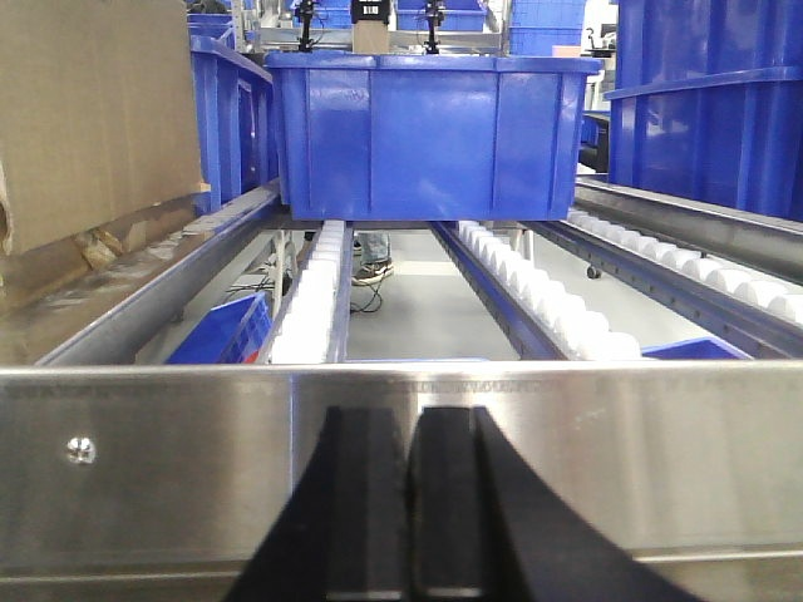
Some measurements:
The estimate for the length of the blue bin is 339 millimeters.
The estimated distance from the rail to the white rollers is 151 millimeters.
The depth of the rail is 202 millimeters.
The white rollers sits 344 millimeters from the camera.
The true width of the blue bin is 177 millimeters.
